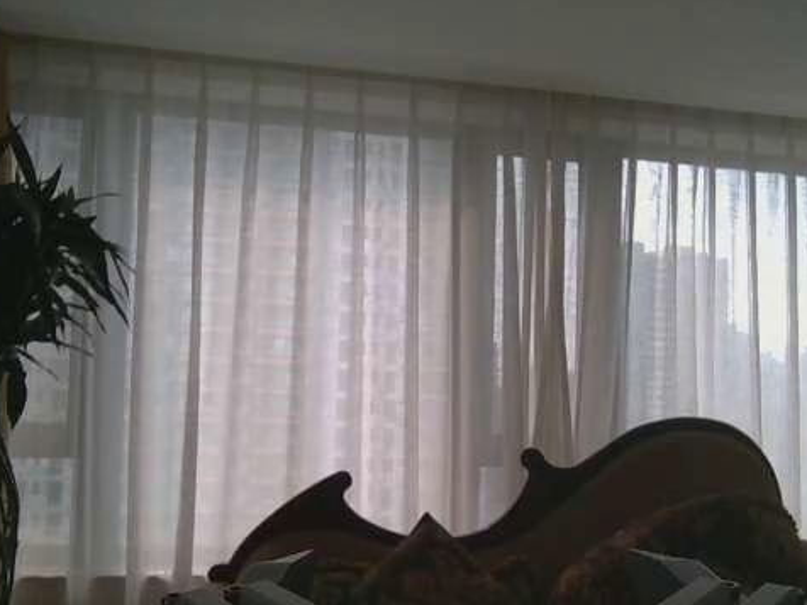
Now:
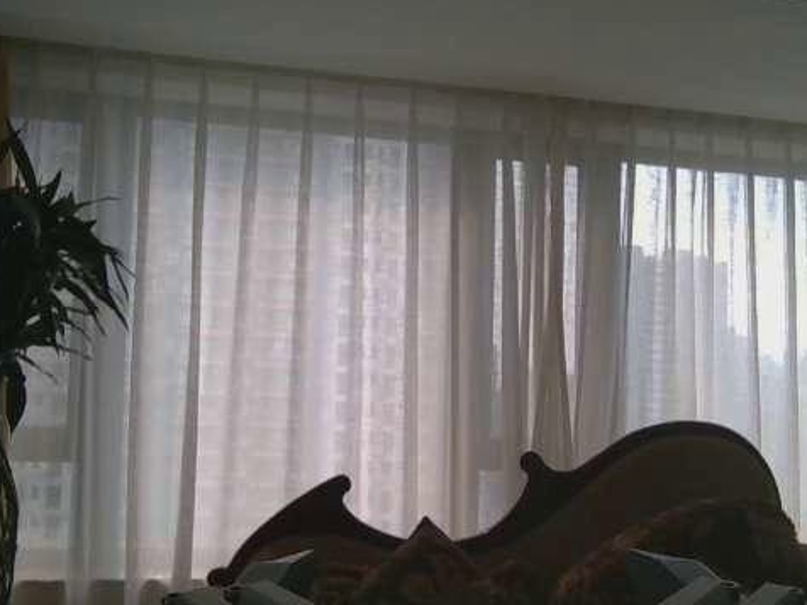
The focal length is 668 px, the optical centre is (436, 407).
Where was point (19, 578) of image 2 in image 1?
[20, 574]
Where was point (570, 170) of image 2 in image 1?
[571, 166]
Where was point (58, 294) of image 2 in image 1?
[58, 289]
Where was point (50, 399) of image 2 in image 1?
[50, 395]
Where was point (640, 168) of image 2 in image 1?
[641, 164]
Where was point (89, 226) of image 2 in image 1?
[88, 222]
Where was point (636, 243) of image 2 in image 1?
[637, 239]
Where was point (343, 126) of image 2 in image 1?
[343, 122]
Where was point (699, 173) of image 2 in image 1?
[700, 169]
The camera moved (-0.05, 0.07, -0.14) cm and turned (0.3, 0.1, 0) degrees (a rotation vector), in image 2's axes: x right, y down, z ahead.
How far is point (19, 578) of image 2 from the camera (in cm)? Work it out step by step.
In image 1: (20, 574)
Lens distortion: small
With the camera's turn undone = (20, 574) rotated by (-0.3, -0.1, 0) degrees = (18, 578)
Disparity in x = 18 - 19 = -1 px, too small to triangulate
Depth: about 226.4 cm
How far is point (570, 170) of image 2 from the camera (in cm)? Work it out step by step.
In image 1: (571, 166)
Lens distortion: small
With the camera's turn undone = (571, 166) rotated by (-0.3, -0.1, 0) degrees = (570, 170)
Disparity in x = 570 - 570 = 0 px, too small to triangulate
Depth: about 264.3 cm
